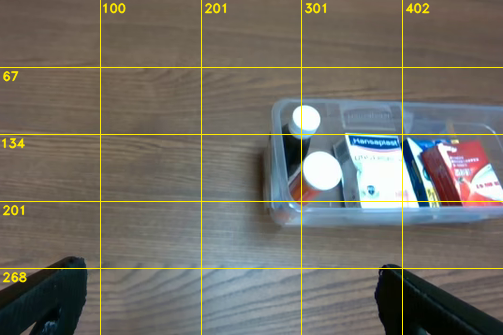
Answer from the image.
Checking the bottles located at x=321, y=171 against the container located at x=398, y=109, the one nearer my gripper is the bottles.
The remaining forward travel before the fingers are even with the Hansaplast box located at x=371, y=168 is 26.7 cm.
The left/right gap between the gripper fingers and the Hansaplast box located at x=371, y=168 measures 17.5 cm right.
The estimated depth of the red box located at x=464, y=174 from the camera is 36.4 cm.
